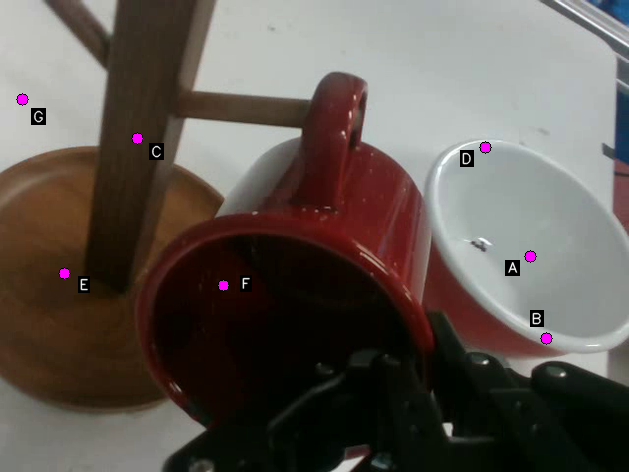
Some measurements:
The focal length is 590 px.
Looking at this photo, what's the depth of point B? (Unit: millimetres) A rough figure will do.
312

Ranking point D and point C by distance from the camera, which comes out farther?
point D

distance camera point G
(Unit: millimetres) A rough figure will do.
358

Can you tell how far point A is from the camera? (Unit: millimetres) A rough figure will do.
424

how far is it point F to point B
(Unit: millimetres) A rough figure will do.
187

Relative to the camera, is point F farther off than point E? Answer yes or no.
No

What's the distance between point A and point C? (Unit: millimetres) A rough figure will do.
304

